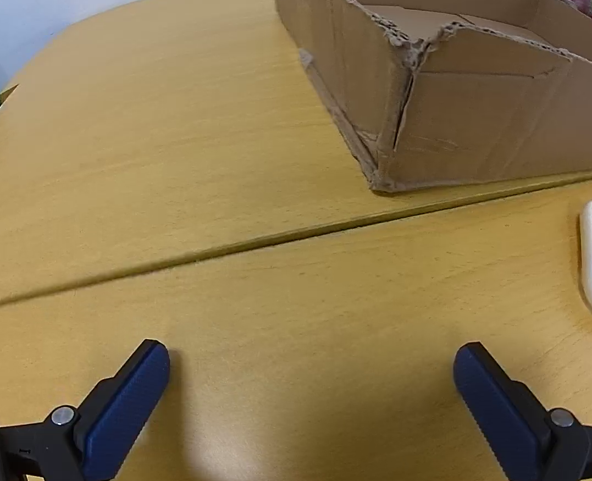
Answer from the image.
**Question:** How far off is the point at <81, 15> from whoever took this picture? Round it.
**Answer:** 22 inches

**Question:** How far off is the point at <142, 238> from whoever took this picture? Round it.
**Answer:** 6 inches

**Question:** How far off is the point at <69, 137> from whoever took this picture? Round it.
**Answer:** 8 inches

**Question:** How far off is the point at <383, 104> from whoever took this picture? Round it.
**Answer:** 5 inches

